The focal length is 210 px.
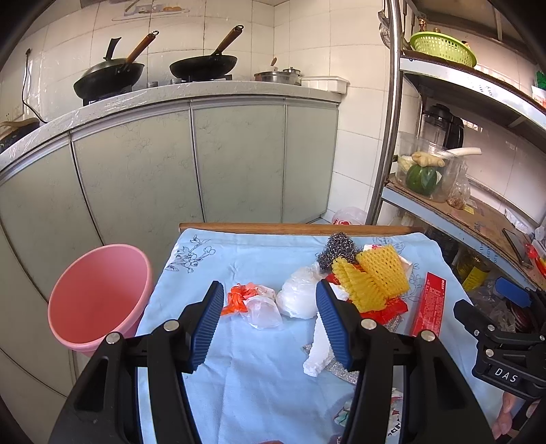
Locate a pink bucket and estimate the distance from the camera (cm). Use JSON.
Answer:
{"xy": [98, 293], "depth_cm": 32.1}

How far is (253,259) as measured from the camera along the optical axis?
32.5cm

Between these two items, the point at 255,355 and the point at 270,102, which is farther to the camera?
the point at 270,102

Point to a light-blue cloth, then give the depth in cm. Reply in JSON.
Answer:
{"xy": [259, 372], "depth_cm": 18.4}

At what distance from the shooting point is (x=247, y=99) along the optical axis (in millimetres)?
645

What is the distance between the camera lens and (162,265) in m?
0.747

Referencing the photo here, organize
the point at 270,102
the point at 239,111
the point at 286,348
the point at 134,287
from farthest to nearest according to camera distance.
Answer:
the point at 270,102 → the point at 239,111 → the point at 134,287 → the point at 286,348

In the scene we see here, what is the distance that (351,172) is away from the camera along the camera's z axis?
3.488 ft

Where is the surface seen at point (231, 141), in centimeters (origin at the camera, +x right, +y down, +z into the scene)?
(-14.4, -32.3, 69.9)

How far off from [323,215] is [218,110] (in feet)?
3.048

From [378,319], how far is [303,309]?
0.296 feet

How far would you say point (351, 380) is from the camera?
0.167 metres

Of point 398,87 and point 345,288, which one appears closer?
point 345,288

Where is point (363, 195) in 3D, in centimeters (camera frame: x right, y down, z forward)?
(50.2, -19.8, 106.4)

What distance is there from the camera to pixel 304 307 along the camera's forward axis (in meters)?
0.221

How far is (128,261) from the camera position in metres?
0.332

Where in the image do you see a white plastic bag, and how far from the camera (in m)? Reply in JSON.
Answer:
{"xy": [297, 297], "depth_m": 0.223}

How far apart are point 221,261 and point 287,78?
34.76 inches

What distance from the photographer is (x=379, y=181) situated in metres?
0.552

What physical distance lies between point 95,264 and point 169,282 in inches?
8.16
